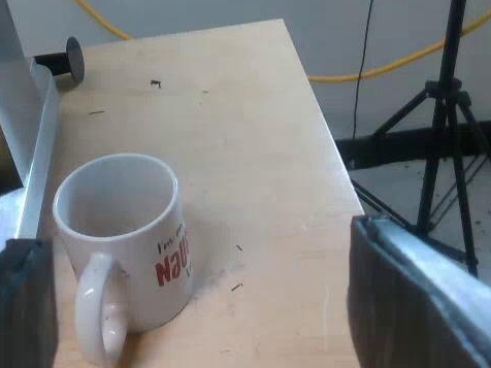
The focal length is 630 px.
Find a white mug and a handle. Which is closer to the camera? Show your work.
White mug: at (119, 203), depth ≈ 45.7 cm
Handle: at (100, 308), depth ≈ 36.0 cm
Compare the depths: 36.0 < 45.7
Closer: handle
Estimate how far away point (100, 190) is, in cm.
44.5
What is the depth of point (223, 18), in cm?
132.0
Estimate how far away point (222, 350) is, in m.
0.414
